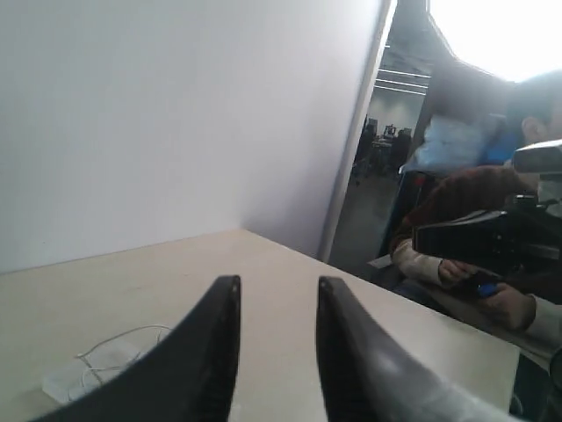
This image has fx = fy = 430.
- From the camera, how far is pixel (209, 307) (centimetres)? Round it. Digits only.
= 9
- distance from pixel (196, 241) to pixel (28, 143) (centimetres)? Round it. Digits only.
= 43
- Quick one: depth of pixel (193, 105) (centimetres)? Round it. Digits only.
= 89
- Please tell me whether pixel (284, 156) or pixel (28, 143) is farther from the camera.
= pixel (284, 156)
